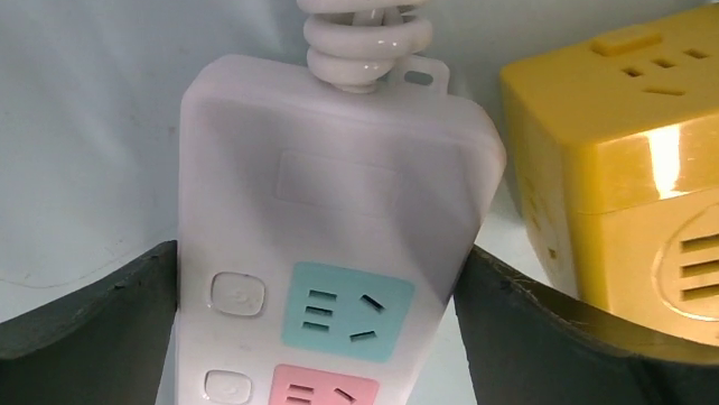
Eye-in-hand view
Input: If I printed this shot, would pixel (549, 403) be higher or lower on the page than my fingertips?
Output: Lower
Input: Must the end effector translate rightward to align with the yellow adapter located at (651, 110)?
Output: Yes
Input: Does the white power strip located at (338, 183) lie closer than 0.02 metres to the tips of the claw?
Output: No
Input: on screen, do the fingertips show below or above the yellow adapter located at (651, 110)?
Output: Below
